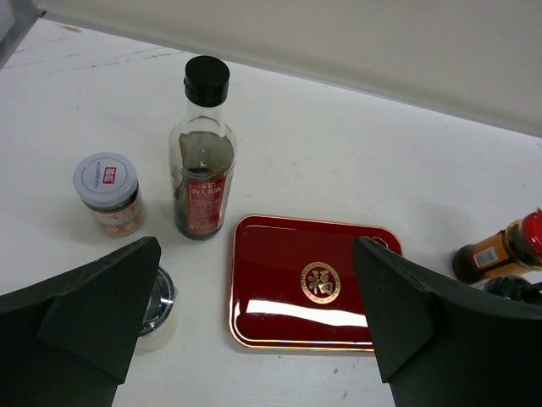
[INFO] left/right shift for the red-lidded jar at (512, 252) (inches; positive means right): +12
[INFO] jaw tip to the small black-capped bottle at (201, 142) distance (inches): 6
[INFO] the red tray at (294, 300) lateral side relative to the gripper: right
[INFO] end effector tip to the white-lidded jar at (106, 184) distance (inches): 10
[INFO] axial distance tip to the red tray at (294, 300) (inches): 4
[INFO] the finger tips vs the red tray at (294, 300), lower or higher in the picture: higher
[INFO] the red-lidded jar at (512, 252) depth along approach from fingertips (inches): 5
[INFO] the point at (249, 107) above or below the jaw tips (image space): above
